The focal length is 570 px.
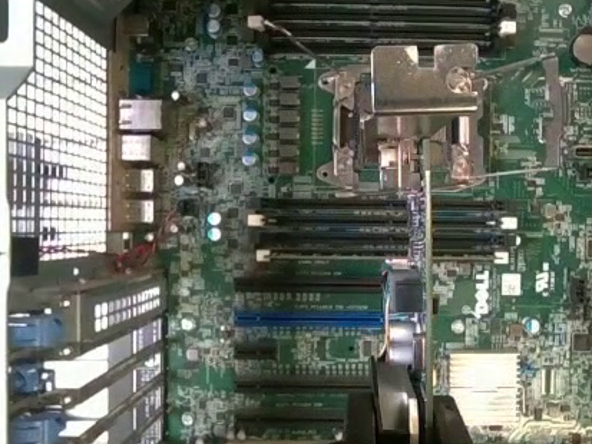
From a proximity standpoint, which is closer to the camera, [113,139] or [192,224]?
[113,139]

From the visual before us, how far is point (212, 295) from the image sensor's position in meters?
0.35

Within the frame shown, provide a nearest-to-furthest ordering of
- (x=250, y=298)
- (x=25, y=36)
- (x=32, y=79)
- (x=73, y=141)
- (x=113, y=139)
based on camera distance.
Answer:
(x=25, y=36)
(x=32, y=79)
(x=73, y=141)
(x=113, y=139)
(x=250, y=298)

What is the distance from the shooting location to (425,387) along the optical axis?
5.45 inches

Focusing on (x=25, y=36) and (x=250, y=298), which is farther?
(x=250, y=298)

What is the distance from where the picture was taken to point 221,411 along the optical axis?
0.35 meters

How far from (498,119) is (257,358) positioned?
203 mm

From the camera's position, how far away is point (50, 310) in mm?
242

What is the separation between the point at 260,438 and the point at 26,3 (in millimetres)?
259

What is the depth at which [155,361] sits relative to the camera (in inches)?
13.24

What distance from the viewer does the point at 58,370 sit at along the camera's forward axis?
0.24 meters

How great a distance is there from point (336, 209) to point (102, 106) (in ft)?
0.46

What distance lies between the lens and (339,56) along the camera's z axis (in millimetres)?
342

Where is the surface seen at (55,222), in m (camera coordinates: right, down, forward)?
(-0.105, 0.001, 0.261)

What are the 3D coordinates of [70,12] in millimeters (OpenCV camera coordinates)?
(-103, -97, 274)

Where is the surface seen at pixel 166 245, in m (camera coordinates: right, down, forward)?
(-0.077, 0.015, 0.352)

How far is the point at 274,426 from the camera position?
342 mm

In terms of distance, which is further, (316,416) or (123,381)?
(316,416)

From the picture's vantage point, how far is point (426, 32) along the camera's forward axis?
13.11 inches

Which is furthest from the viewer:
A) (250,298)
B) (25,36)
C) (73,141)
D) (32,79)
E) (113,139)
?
(250,298)

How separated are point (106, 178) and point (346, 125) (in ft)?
0.45

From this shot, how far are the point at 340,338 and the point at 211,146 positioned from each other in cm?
14.0

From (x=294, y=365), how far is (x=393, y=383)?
0.681 feet
